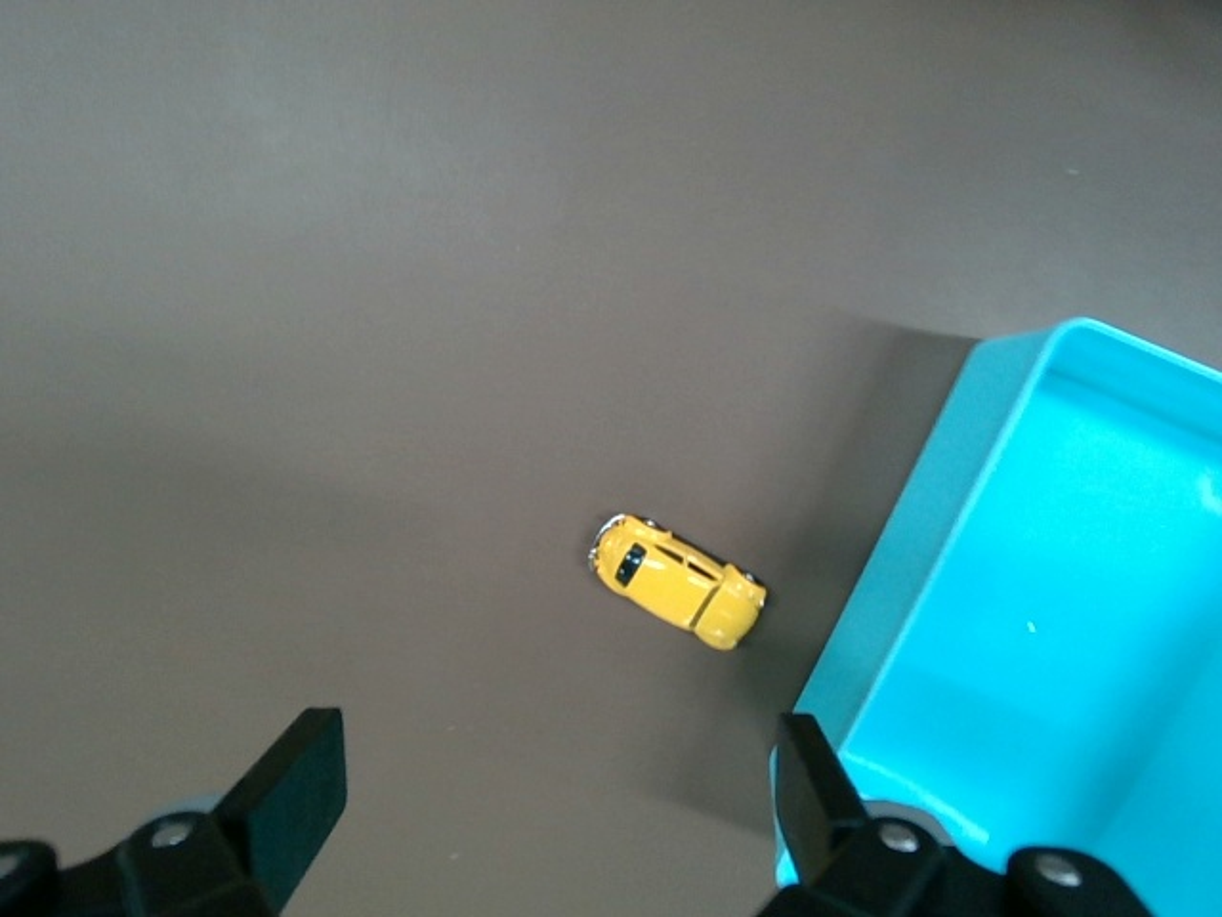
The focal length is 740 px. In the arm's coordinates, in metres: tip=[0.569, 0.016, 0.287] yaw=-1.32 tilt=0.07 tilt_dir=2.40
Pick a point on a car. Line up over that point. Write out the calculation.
Car: at (678, 579)
Going straight down, the gripper lands at: (620, 487)
Error right in the image: about 0.034 m
Error up in the image: about -0.048 m
Image right, in the arm's axes = (cos(yaw), sin(yaw)) = (cos(-1.32), sin(-1.32)) = (0.248, -0.969)
Image up, in the arm's axes = (-sin(yaw), cos(yaw)) = (0.969, 0.248)
Move = error right * image right + error up * image up = 0.034 * (0.248, -0.969) + (-0.048) * (0.969, 0.248) = (-0.038, -0.045) m
New position = tip + move = (0.569, 0.016) + (-0.038, -0.045) = (0.531, -0.029) m
Distance to move = sqrt((-0.038)^2 + (-0.045)^2) = 0.059 m
Lined up before the move (within 0.02 m)? 0.059 >= 0.02, so no
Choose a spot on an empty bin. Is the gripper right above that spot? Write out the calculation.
Empty bin: at (1070, 631)
Going straight down, the gripper lands at: (620, 487)
Error right in the image: about 0.273 m
Error up in the image: about -0.090 m
Image right, in the arm's axes = (cos(yaw), sin(yaw)) = (cos(-1.32), sin(-1.32)) = (0.248, -0.969)
Image up, in the arm's axes = (-sin(yaw), cos(yaw)) = (0.969, 0.248)
Move = error right * image right + error up * image up = 0.273 * (0.248, -0.969) + (-0.090) * (0.969, 0.248) = (-0.020, -0.287) m
New position = tip + move = (0.569, 0.016) + (-0.020, -0.287) = (0.549, -0.271) m
Distance to move = sqrt((-0.020)^2 + (-0.287)^2) = 0.288 m
Lined up (within 0.02 m)? 0.288 >= 0.02, so no
